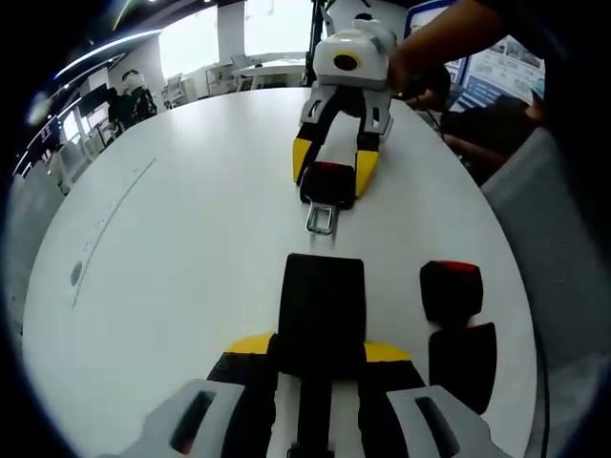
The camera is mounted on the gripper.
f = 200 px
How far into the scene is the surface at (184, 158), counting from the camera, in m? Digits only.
0.248

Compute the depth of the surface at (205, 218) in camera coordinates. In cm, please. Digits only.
17.9

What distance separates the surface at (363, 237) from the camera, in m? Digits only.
0.172

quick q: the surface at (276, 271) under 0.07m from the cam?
No

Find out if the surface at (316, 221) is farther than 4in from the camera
Yes

